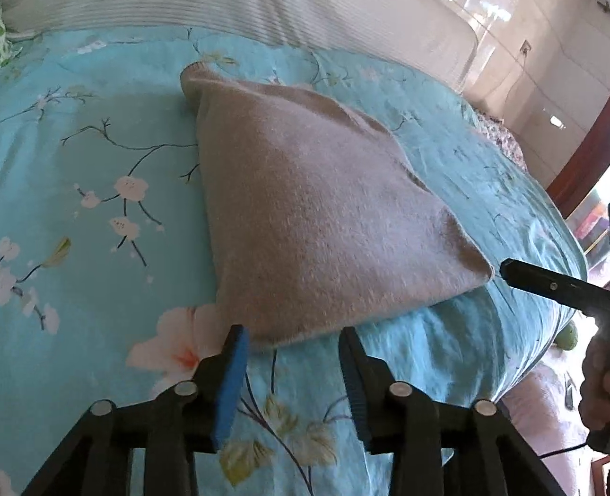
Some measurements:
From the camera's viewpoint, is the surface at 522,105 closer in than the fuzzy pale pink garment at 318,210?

no

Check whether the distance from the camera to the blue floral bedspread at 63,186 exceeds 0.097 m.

yes

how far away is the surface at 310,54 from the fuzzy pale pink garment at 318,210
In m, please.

0.533

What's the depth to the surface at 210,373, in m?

0.083

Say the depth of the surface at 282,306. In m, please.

0.141

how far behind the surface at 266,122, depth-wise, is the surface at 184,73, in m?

0.066

